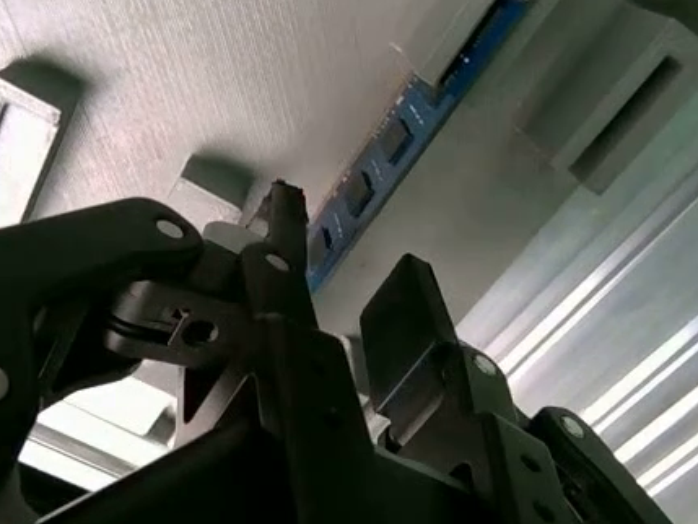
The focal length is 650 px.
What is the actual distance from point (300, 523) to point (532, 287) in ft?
0.469

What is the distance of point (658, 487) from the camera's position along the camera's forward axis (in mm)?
240

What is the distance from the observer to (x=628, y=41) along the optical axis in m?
0.140

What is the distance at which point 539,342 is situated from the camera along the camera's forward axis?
0.206 meters

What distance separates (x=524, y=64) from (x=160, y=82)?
8.6cm

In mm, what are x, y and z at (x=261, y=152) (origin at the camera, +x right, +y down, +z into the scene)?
(-22, -28, 164)

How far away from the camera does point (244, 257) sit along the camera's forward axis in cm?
11.5

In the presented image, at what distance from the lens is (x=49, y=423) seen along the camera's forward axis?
0.213 metres

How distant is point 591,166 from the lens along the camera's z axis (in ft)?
0.487

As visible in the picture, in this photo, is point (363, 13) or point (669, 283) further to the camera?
point (669, 283)

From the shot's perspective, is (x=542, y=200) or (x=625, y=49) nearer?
(x=625, y=49)

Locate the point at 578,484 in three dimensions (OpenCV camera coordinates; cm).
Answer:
(4.1, 4.0, 11.6)

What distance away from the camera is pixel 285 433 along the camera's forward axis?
7.7 cm

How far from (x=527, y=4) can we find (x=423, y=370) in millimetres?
72

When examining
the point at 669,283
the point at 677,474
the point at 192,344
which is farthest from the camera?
the point at 677,474

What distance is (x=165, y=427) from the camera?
0.217 m

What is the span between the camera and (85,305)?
9.3cm

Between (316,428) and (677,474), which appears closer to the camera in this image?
(316,428)

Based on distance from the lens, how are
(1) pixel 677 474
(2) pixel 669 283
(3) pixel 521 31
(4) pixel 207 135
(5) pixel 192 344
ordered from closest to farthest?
1. (5) pixel 192 344
2. (3) pixel 521 31
3. (4) pixel 207 135
4. (2) pixel 669 283
5. (1) pixel 677 474

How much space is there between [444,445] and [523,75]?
0.304ft

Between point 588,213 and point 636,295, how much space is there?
34mm

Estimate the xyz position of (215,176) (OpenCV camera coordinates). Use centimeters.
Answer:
(-3.4, -2.2, 16.2)

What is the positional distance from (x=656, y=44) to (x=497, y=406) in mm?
78
